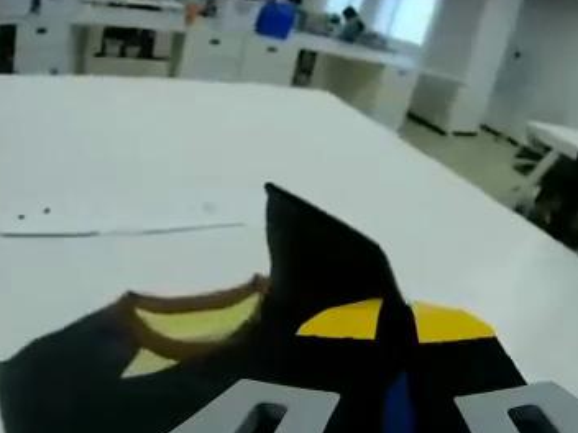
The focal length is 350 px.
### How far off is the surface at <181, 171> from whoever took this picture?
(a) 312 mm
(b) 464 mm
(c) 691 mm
b

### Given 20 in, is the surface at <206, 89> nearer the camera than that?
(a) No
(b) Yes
a

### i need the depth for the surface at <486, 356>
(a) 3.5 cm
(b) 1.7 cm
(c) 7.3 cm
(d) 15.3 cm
c

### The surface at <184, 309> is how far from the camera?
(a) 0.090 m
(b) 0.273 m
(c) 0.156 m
b

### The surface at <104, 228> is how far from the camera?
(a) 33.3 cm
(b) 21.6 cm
a

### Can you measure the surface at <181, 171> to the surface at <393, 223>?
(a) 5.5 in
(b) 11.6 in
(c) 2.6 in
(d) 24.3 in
b

